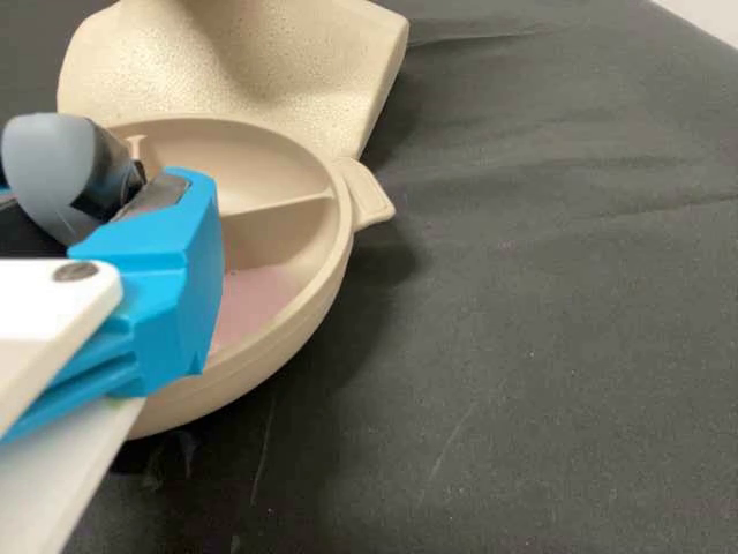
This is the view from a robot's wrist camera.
Prompt: Give me the depth of the spot at pixel <615, 115>. (in m)
Response: It's about 0.321 m away.

Prompt: How far from the camera would you say the spot at pixel <617, 298> is (m)?
Response: I'd estimate 0.218 m.

Prompt: the camera and the spot at pixel <499, 158> less than 0.17 m apart? Write 1 for yes and 0 for no.
Response: 0

Prompt: How far away from the viewer does the spot at pixel <389, 383> sit (m)?
Response: 0.194 m, roughly.

Prompt: Estimate the camera's range to the spot at pixel <674, 366>. (in m)
Response: Close to 0.195 m.

Prompt: Quick one: depth of the spot at pixel <351, 224> (m)?
Response: I'd say 0.187 m.

Prompt: Could you work out the distance between the spot at pixel <674, 366> and the spot at pixel <351, 224> (m)?
Response: approx 0.136 m

Prompt: Is the spot at pixel <595, 448> more distant from the camera than 0.09 m? Write 1 for yes and 0 for no.
Response: 1

